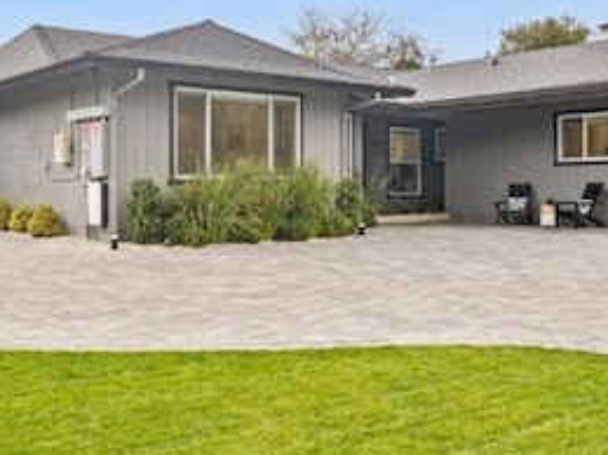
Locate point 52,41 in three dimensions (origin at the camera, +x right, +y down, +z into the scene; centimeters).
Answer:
(-468, -347, 1464)

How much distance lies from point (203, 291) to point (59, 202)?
6.44m

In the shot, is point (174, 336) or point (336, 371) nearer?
point (336, 371)

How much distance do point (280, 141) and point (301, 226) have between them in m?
1.53

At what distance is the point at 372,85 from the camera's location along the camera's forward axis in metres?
13.3

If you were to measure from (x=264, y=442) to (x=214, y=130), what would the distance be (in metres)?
9.47

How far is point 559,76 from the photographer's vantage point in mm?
16064

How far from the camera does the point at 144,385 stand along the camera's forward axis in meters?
4.03

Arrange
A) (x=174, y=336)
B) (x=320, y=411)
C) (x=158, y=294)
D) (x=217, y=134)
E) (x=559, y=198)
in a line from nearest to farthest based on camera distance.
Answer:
(x=320, y=411), (x=174, y=336), (x=158, y=294), (x=217, y=134), (x=559, y=198)

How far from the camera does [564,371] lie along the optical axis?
4.56m

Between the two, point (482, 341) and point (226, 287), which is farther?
point (226, 287)

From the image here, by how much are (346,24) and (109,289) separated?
100 feet

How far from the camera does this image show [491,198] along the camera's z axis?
676 inches

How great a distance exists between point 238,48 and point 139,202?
11.4 ft

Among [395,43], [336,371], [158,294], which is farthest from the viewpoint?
[395,43]

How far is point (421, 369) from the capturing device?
14.8ft

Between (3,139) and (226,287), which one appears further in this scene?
(3,139)

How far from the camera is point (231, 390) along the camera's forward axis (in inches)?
157

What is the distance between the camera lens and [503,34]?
36.1 meters

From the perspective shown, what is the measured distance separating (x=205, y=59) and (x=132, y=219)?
2.71 metres

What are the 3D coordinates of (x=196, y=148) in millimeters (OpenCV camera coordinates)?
(-1651, -1193, 12212)

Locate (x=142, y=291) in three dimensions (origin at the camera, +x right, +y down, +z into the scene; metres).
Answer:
(-1.44, 0.56, 7.15)

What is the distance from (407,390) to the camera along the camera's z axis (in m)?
4.08
